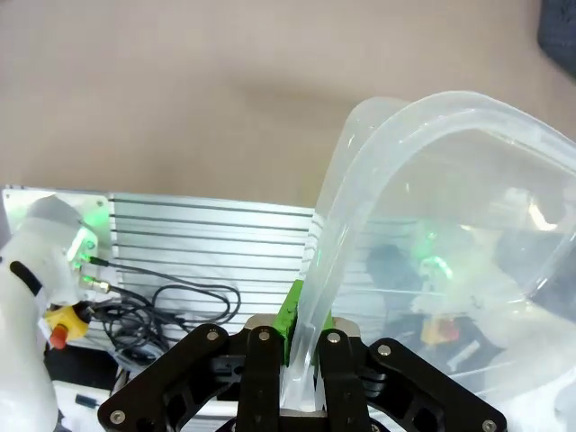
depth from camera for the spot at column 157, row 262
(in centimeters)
Roughly 57.4 centimeters.
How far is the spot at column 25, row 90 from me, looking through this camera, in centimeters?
Looks like 27.2 centimeters.
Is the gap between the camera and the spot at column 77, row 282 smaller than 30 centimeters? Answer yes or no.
no
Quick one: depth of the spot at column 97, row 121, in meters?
Somewhere near 0.313 meters.
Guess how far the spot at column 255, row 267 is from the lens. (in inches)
24.3 inches, roughly.
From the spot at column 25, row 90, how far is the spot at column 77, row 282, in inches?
Approximately 13.5 inches.
